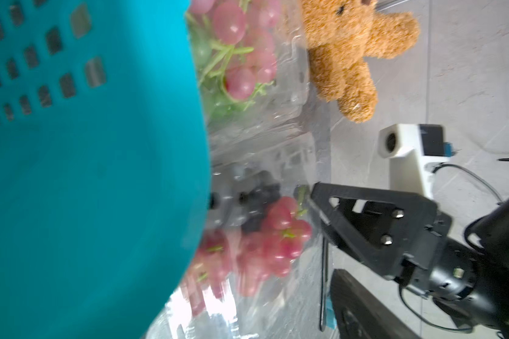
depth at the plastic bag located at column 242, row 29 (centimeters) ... 10.9
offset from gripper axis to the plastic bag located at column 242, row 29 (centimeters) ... left 0.0 / up 10.1
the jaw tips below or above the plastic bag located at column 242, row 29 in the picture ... below
